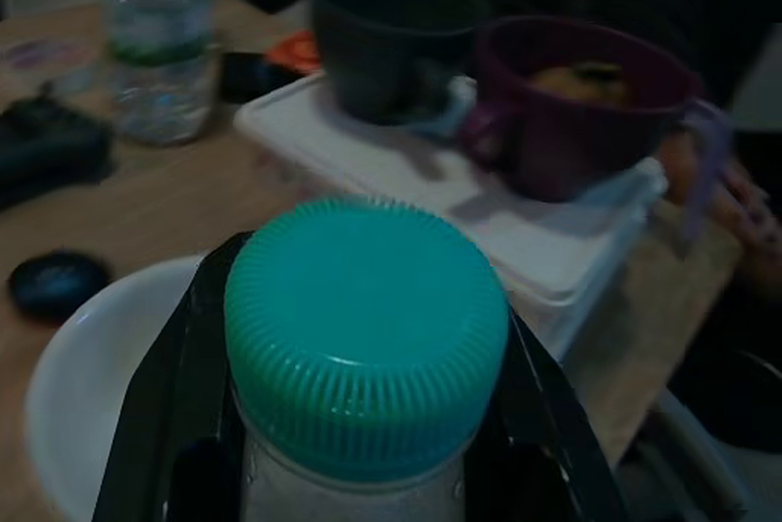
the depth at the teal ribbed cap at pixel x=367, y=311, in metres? about 0.062 metres
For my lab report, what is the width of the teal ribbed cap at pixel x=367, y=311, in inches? about 1.1 inches
